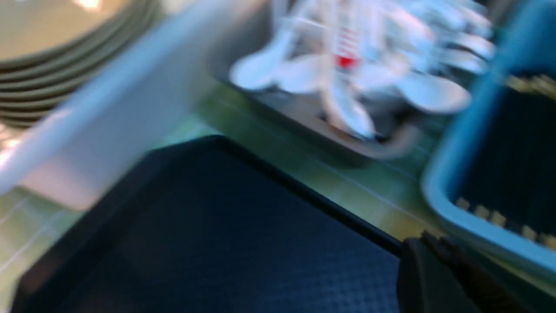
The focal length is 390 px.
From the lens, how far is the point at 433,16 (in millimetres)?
393

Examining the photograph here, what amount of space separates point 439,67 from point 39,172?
38.2 cm

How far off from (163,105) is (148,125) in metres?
0.03

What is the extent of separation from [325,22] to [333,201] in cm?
18.4

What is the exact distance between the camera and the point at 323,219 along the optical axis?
0.41 metres

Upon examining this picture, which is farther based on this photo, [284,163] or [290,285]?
[284,163]

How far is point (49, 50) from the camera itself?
0.32m

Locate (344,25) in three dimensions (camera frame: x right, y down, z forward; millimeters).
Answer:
(58, -135, 386)

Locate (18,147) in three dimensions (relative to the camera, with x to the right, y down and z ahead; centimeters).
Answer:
(-21.1, -1.3, 31.3)

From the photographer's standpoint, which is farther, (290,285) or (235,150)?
(235,150)

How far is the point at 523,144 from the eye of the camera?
42.6cm

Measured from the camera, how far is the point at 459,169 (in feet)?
1.26

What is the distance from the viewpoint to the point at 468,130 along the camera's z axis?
353 mm

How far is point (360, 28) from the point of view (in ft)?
1.24

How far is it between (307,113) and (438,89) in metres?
0.12

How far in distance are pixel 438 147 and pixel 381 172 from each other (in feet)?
0.24

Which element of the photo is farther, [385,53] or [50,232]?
[50,232]

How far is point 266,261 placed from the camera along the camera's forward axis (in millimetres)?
394

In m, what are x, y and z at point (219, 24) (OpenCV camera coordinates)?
(-0.070, -0.147, 0.418)

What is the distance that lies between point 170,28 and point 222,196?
0.586 feet

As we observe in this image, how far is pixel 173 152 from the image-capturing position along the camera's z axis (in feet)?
1.44
